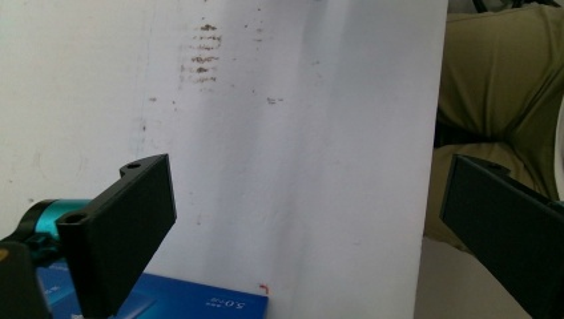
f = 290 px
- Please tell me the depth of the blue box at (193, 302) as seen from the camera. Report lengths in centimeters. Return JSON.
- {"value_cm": 25.8}
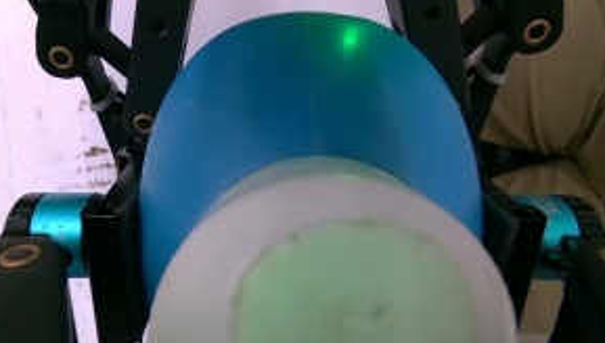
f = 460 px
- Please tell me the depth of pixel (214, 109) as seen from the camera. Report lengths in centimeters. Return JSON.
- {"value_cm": 6.2}
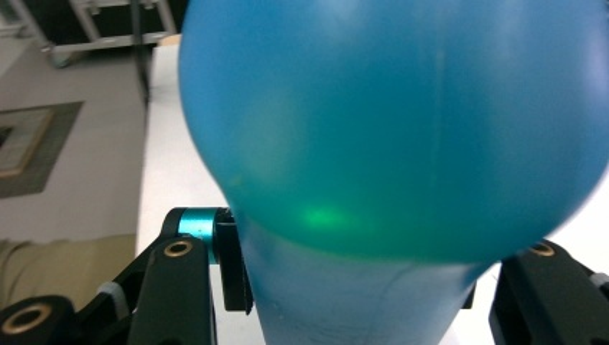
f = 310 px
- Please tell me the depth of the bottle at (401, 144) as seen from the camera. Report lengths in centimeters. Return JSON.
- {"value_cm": 4.4}
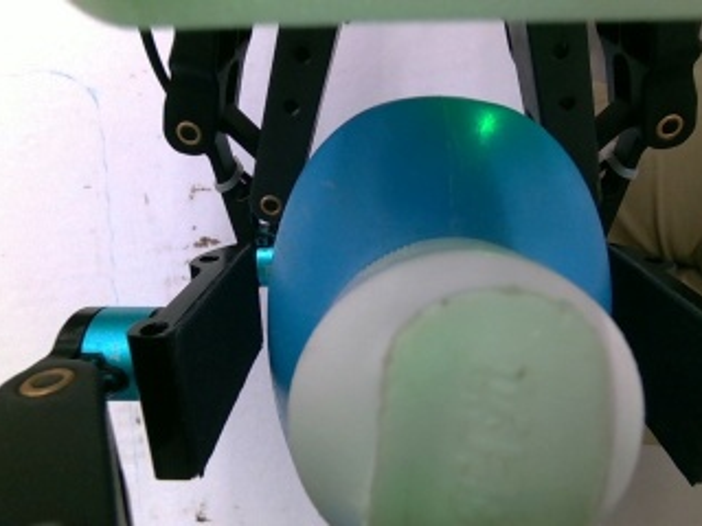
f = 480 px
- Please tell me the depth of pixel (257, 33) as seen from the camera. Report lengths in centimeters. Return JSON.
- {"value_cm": 30.3}
